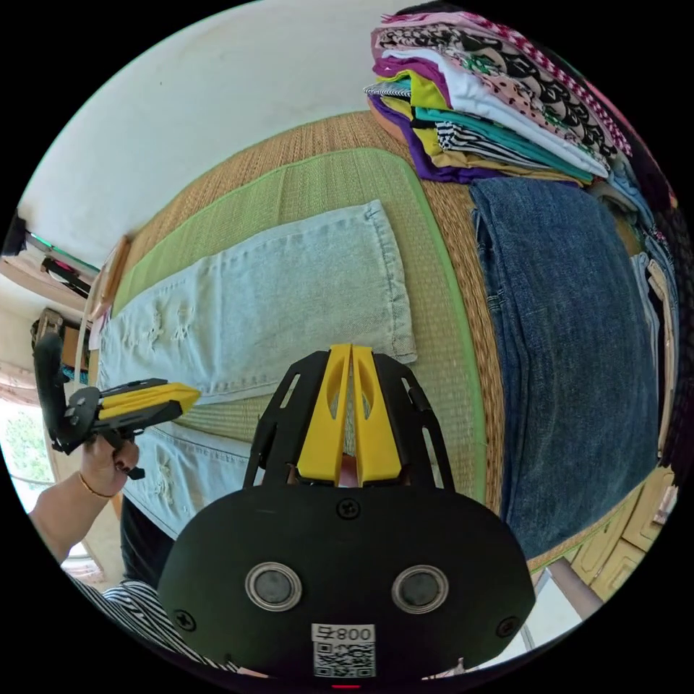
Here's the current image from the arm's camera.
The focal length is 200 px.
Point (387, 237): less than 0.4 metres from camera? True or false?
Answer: true
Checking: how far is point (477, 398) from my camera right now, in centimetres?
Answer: approx. 15.9 centimetres
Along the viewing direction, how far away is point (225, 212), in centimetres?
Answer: approx. 29.0 centimetres
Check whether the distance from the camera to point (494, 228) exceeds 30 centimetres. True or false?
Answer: false
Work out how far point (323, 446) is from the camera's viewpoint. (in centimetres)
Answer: approx. 6.6 centimetres
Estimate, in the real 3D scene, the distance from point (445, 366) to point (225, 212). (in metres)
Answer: approx. 0.443 metres
